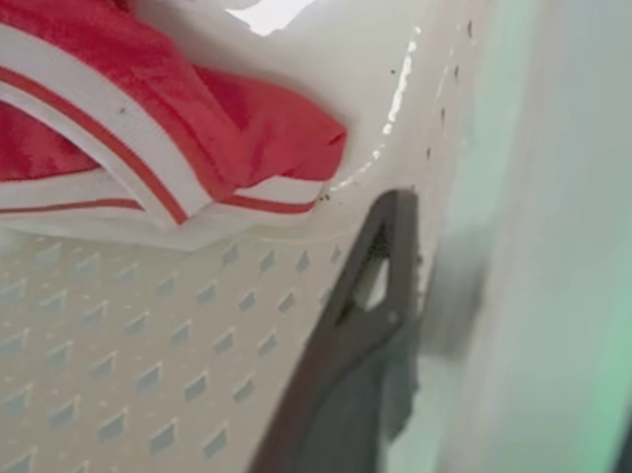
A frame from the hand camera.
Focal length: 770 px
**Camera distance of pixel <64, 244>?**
It's roughly 23.5 centimetres from the lens.

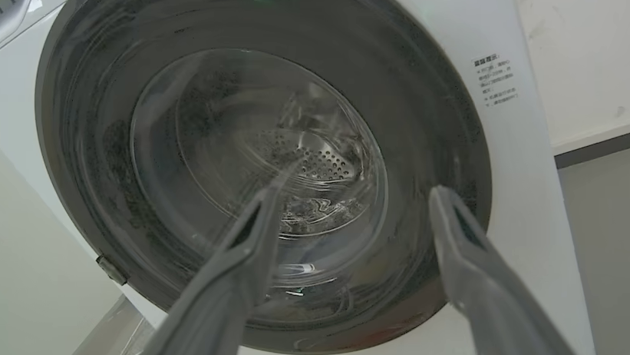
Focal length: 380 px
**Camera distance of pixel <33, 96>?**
It's roughly 47.2 centimetres from the lens.

